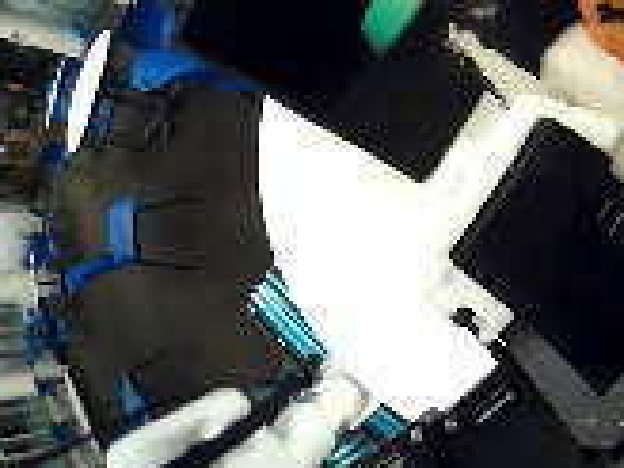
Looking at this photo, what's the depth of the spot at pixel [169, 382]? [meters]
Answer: 2.48 m.
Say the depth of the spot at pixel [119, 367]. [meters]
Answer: 3.19 m.
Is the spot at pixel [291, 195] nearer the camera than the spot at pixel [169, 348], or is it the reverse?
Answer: The spot at pixel [291, 195].
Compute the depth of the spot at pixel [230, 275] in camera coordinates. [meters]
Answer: 1.96 m.
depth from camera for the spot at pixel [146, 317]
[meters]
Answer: 2.65 m.
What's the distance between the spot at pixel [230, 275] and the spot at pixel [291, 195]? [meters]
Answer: 1.55 m.
